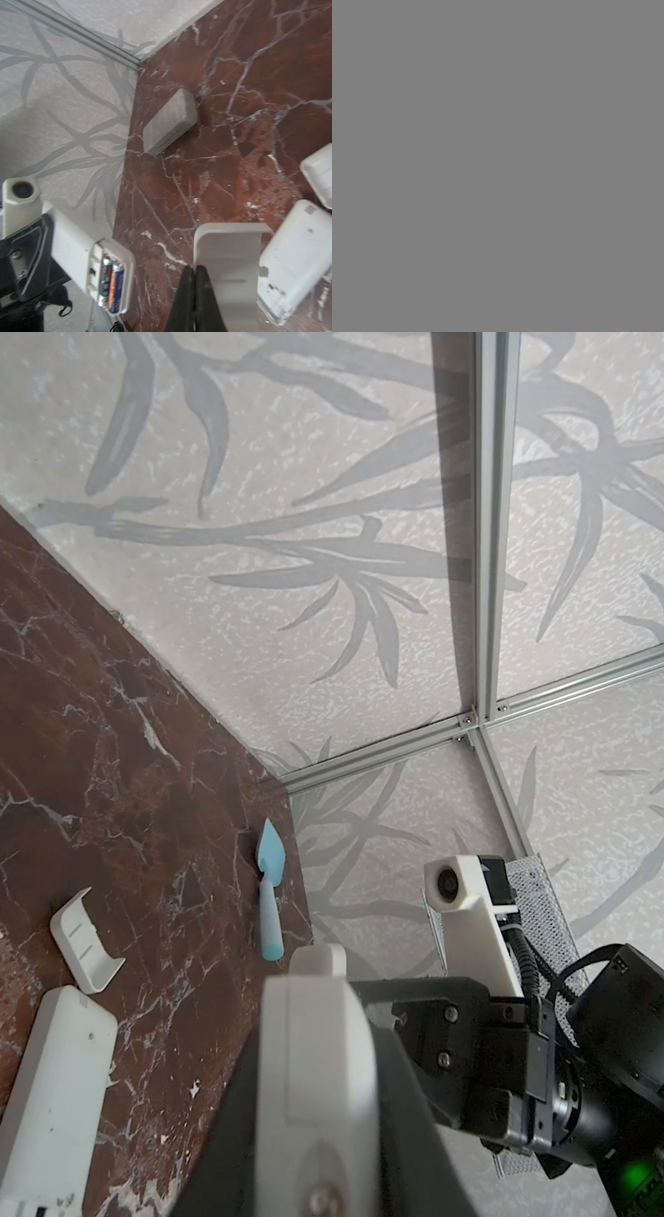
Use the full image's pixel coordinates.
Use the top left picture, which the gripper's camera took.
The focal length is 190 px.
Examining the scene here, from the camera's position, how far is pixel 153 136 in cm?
43.6

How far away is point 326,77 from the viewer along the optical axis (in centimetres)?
18.7

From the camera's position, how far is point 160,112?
0.42 metres

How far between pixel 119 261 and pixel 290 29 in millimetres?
323

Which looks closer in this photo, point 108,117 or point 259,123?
point 259,123

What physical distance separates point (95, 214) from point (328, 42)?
73.0 cm

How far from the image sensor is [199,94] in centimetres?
36.9

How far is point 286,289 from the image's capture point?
18.1 centimetres

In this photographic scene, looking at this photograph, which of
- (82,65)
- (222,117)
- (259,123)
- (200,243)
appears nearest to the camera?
(200,243)

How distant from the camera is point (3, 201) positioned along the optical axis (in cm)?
26.4

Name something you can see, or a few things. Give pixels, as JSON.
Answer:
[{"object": "thin white cover", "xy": [230, 244]}]

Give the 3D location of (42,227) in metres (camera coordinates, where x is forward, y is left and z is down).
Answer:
(0.202, 0.119, 0.057)

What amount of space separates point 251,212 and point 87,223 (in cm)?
19.9

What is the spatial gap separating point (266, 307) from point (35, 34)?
0.79m

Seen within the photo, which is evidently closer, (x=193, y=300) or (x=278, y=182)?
(x=193, y=300)

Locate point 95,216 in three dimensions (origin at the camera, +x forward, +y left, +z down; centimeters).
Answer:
(70.4, 24.3, 16.6)

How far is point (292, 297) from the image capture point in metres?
0.18

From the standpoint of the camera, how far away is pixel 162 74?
19.98 inches
